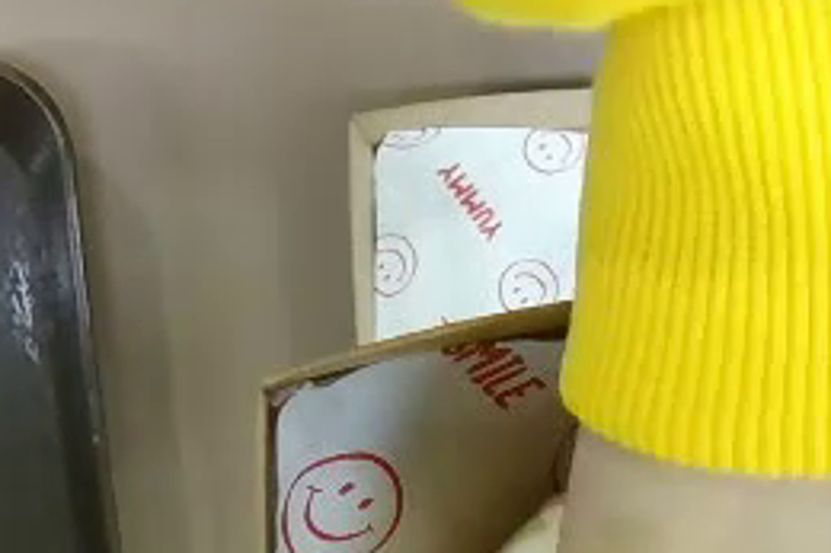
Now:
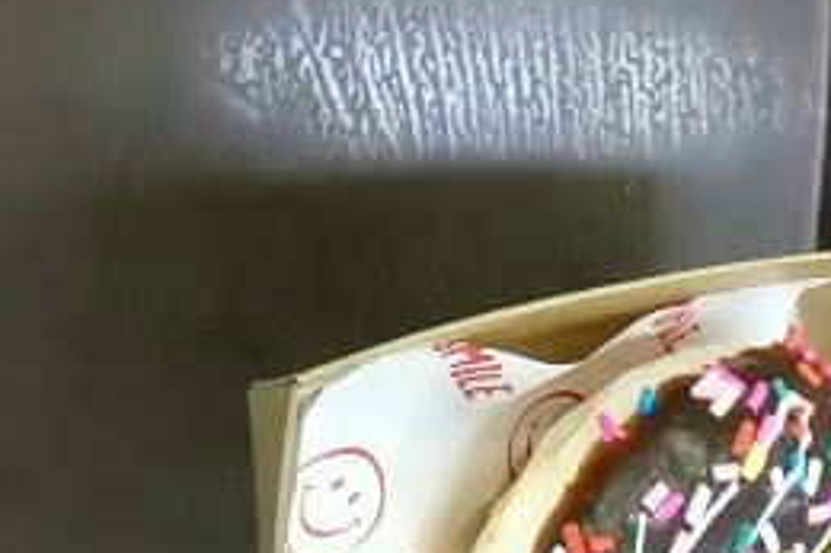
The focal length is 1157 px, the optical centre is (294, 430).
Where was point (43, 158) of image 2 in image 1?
out of view
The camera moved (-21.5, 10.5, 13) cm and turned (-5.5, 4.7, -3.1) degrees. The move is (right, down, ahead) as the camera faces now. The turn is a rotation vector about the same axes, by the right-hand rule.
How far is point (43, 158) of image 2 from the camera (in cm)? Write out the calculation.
Same point in image 1: out of view, so can't triangulate
Depth by eye ≈ 22.2 cm
